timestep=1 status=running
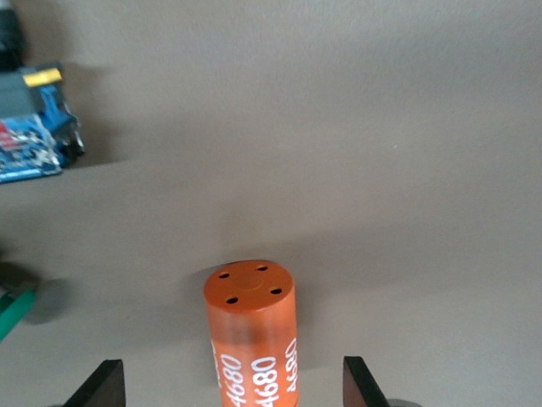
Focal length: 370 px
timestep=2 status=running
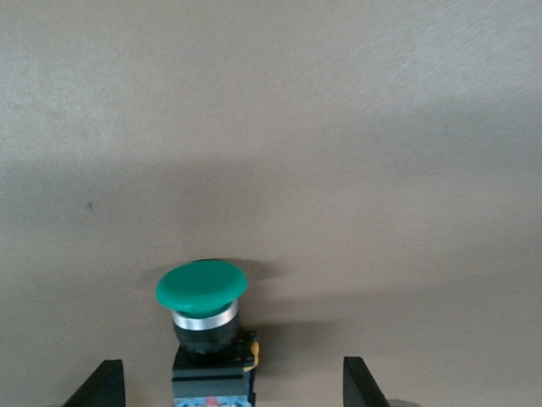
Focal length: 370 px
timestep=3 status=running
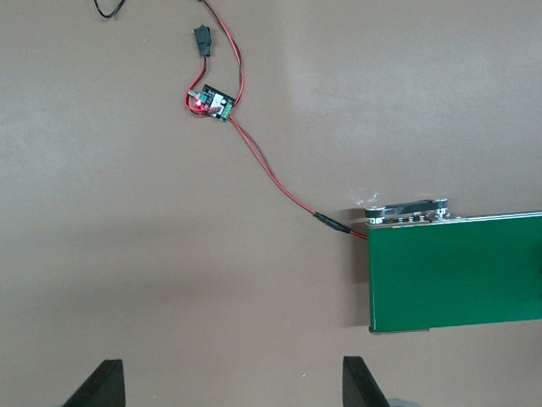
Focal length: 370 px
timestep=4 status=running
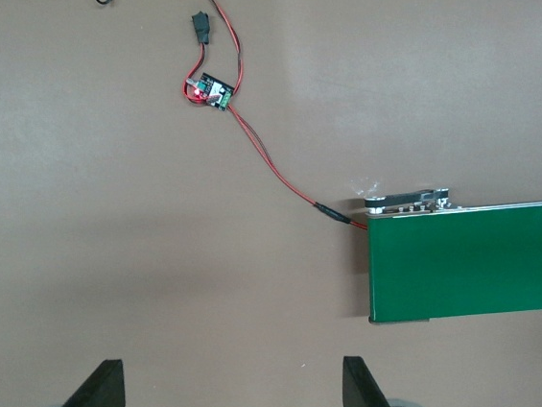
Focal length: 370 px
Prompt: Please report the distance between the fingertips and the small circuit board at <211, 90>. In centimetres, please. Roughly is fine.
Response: 44

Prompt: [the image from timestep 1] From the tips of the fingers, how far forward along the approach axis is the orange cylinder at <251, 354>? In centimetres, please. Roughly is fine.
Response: 1

